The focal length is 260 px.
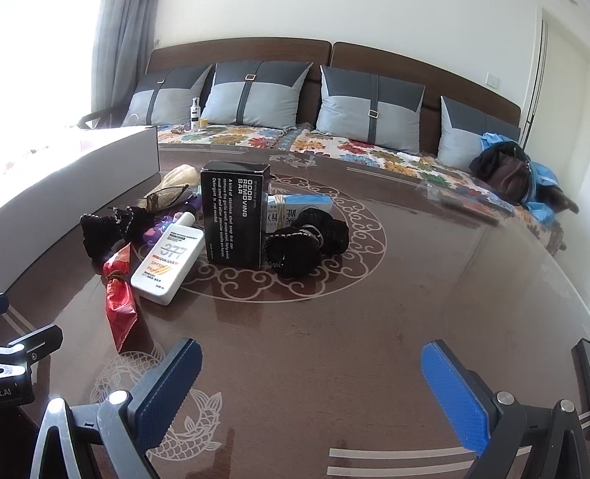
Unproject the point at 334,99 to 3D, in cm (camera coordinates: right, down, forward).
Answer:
(18.9, -72.4, 119.8)

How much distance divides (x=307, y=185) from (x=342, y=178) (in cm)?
9.8

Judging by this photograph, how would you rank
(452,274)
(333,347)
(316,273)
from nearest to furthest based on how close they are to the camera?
(333,347), (316,273), (452,274)

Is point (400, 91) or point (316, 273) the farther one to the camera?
point (400, 91)

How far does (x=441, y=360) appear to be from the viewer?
8.3cm

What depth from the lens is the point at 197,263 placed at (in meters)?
0.266

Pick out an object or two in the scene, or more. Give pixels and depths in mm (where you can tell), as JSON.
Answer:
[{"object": "round brown table", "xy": [390, 314], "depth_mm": 232}, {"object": "white sunscreen bottle", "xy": [170, 263], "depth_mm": 227}, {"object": "red candy-shaped wrapper", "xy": [119, 301], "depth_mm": 180}, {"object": "black knitted pouch", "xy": [102, 235], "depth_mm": 236}, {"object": "blue-white carton", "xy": [298, 206], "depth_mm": 310}, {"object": "long white open box", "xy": [72, 169]}]

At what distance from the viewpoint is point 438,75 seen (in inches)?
45.06

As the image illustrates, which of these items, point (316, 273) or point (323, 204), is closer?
point (316, 273)

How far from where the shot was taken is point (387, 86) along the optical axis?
116.5cm

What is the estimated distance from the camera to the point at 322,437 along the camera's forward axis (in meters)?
0.134

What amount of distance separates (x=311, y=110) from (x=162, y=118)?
88.4 centimetres

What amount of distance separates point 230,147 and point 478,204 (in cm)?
65.8

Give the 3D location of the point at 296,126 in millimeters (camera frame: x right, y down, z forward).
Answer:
(3, -603, 1306)

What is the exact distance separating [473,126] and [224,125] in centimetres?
136.6

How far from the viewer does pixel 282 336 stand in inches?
7.96

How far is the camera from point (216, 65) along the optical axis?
1.300m

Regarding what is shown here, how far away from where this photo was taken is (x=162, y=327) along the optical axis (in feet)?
0.634
